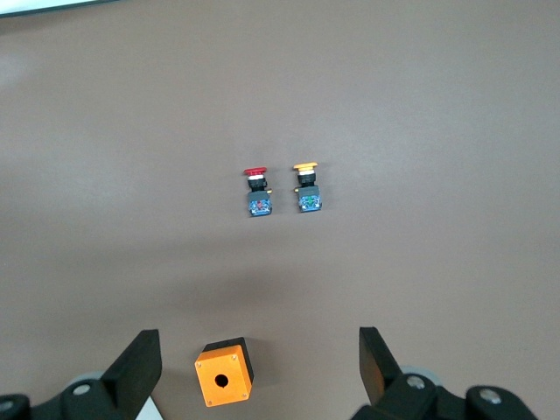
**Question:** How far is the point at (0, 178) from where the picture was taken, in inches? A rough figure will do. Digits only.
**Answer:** 24

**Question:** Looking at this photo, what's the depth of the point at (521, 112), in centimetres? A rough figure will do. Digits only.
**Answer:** 53

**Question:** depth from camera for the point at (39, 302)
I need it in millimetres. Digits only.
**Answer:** 613

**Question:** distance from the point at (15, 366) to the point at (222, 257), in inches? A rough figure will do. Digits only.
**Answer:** 18

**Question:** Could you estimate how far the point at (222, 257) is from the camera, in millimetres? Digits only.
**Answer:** 585

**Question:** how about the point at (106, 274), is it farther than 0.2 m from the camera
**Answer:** yes

